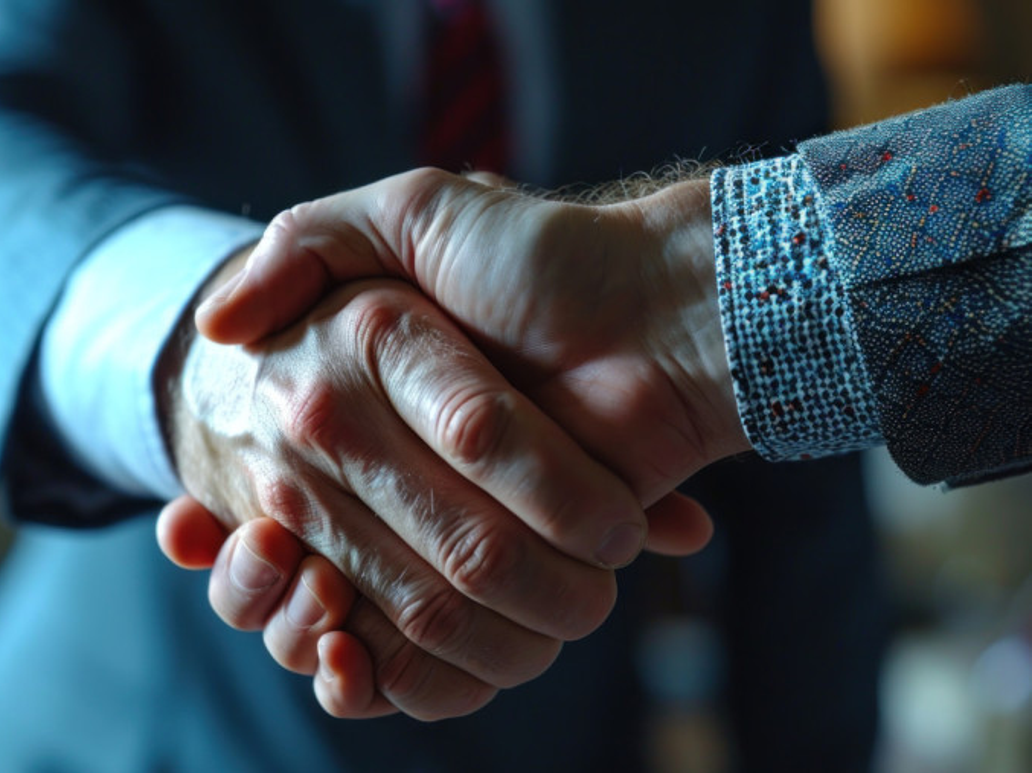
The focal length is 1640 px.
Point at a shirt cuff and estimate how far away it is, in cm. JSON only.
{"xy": [785, 317], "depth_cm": 41.1}
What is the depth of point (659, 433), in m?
0.43
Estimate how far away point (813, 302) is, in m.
0.41
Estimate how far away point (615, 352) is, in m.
0.44
